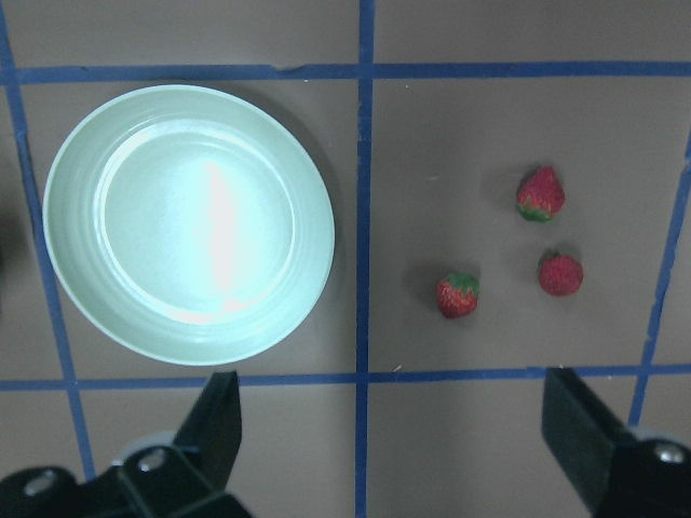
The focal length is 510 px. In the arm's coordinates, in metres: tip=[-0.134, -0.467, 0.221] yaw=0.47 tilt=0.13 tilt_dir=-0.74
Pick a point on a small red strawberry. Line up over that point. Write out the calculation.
Small red strawberry: at (459, 288)
Going straight down, the gripper lands at: (362, 213)
Error right in the picture ≈ 0.069 m
Error up in the picture ≈ -0.053 m
Picture right, in the arm's axes = (cos(yaw), sin(yaw)) = (cos(0.47), sin(0.47)) = (0.892, 0.453)
Picture up, in the arm's axes = (-sin(yaw), cos(yaw)) = (-0.453, 0.892)
Move = error right · picture right + error up · picture up = 0.069 · (0.892, 0.453) + (-0.053) · (-0.453, 0.892) = (0.086, -0.016) m
New position = tip + move = (-0.134, -0.467) + (0.086, -0.016) = (-0.048, -0.483) m
Distance to move = √(0.086² + (-0.016)²) = 0.087 m
Lined up before the move (within 0.02 m)? 0.087 ≥ 0.02, so no
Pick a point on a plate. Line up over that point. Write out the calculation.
Plate: at (188, 216)
Going straight down, the gripper lands at: (362, 213)
Error right in the picture ≈ -0.124 m
Error up in the picture ≈ 0.003 m
Picture right, in the arm's axes = (cos(yaw), sin(yaw)) = (cos(0.47), sin(0.47)) = (0.892, 0.453)
Picture up, in the arm's axes = (-sin(yaw), cos(yaw)) = (-0.453, 0.892)
Move = error right · picture right + error up · picture up = -0.124 · (0.892, 0.453) + 0.003 · (-0.453, 0.892) = (-0.112, -0.053) m
New position = tip + move = (-0.134, -0.467) + (-0.112, -0.053) = (-0.246, -0.520) m
Distance to move = √((-0.112)² + (-0.053)²) = 0.124 m
Lined up before the move (within 0.02 m)? 0.124 ≥ 0.02, so no
